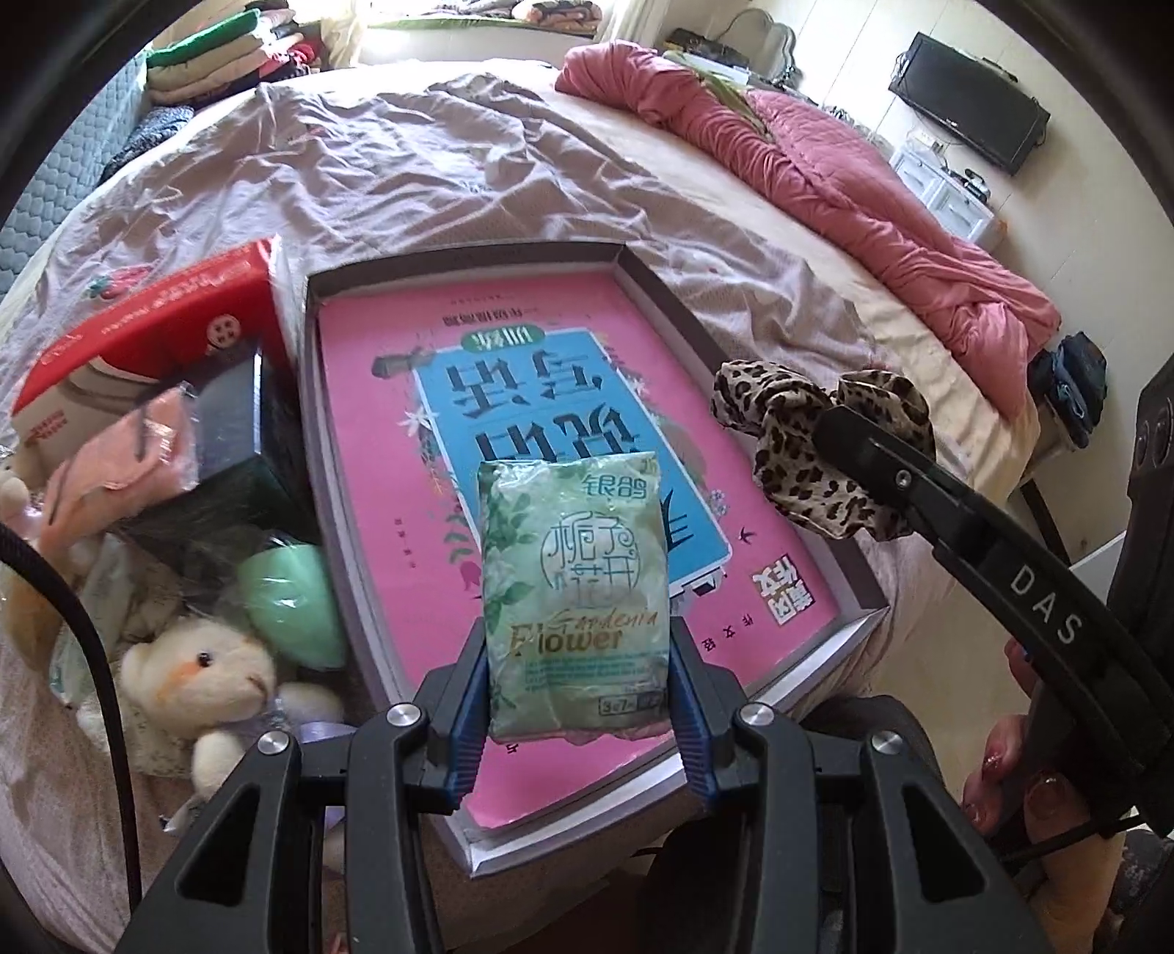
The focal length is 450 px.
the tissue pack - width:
4.4 cm
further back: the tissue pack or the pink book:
the pink book
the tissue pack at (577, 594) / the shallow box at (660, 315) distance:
24.3 cm
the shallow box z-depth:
28.3 cm
